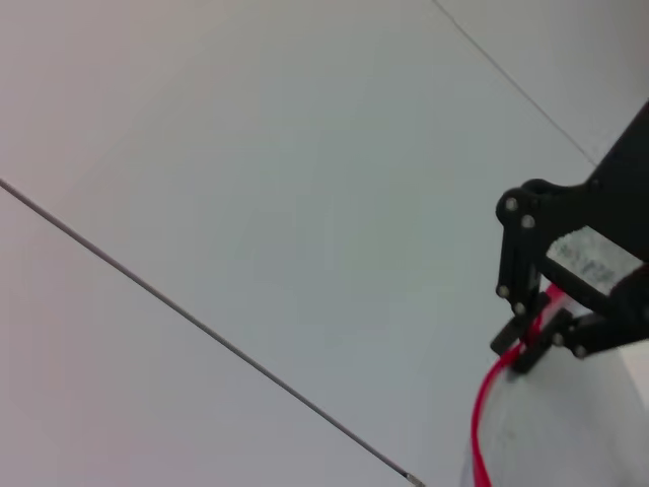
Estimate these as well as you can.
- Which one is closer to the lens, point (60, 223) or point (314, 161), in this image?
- Point (60, 223)
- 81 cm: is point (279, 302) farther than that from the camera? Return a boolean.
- False
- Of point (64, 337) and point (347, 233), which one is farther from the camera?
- Point (347, 233)
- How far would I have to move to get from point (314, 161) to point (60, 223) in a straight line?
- 18.9 cm
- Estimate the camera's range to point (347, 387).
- 43.3 cm
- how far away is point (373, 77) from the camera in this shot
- 52.6 cm
